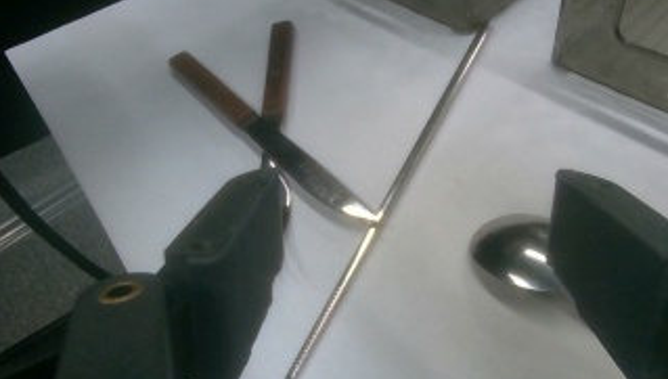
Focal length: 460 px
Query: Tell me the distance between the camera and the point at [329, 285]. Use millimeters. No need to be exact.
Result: 198
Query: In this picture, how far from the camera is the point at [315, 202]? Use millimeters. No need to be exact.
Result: 227
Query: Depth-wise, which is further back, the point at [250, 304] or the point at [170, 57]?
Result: point at [170, 57]
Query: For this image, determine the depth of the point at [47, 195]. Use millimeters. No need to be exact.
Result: 1258
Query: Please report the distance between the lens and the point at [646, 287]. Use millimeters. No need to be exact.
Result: 67
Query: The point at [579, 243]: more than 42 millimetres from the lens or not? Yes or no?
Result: yes
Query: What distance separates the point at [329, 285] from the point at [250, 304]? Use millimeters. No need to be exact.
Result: 120
